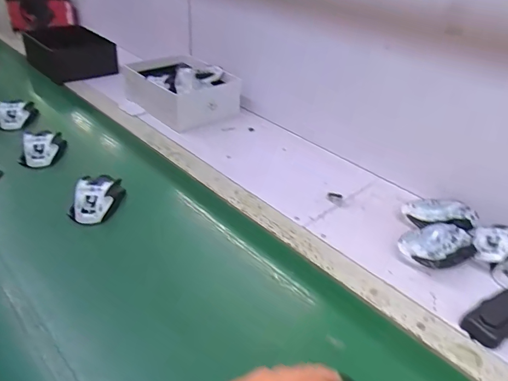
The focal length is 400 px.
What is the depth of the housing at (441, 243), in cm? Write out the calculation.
Endpoints: (402, 254), (470, 235)
Real size ≈ 10.9 cm
Apparent size = √((470 - 402)² + (254 - 235)²) = 71 px
Depth = focal length · real size / apparent size = 400 · 10.9 / 71 = 61.4 cm
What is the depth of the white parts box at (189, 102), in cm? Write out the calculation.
Endpoints: (127, 97), (240, 78)
Real size ≈ 28.3 cm
Apparent size = √((240 - 127)² + (97 - 78)²) = 115 px
Depth = focal length · real size / apparent size = 400 · 28.3 / 115 = 98.4 cm
